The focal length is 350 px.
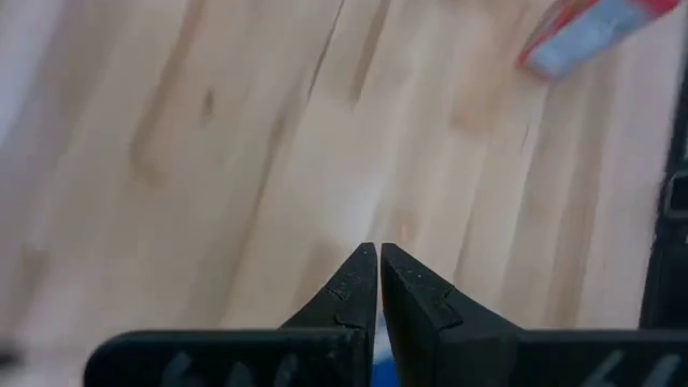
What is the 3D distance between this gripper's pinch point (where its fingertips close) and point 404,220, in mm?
213

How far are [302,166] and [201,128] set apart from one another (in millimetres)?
94

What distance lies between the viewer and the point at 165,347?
0.035 metres

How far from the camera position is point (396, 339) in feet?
0.281

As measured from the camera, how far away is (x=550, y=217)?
33.6 centimetres

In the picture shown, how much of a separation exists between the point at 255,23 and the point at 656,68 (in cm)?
42.2

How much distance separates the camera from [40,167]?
0.286 m

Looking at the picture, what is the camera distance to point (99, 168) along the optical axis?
29.2 cm

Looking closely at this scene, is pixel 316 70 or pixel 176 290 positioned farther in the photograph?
pixel 316 70

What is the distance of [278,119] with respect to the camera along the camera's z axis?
0.315m

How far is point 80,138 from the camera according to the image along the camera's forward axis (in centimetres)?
29.3

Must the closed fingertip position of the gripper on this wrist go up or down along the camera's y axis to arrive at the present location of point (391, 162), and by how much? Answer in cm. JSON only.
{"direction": "up", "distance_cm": 5.1}

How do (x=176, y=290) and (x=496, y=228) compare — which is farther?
(x=496, y=228)

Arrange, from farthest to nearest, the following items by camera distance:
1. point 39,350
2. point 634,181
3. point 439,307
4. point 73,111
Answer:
point 634,181 > point 73,111 > point 39,350 > point 439,307

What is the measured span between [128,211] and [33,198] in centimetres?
7.5

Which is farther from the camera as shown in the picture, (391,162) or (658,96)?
(658,96)

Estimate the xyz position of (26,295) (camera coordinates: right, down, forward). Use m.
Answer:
(-0.254, 0.078, 0.274)

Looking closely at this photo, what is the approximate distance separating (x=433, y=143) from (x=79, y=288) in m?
0.328

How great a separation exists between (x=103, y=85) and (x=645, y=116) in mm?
529

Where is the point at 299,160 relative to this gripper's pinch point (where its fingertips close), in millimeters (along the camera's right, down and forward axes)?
(-53, -52, 204)

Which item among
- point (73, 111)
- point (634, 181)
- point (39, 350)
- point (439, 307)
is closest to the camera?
point (439, 307)

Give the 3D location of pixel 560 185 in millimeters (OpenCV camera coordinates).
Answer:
(211, -11, 341)

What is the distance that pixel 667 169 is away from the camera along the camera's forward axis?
0.354 metres

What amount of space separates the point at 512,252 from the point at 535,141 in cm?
11.3

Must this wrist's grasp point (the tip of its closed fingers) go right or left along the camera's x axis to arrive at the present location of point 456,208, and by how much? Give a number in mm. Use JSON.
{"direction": "right", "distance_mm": 92}

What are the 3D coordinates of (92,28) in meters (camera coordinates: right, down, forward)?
(-0.225, -0.149, 0.305)

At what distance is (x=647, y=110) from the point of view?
0.364 m
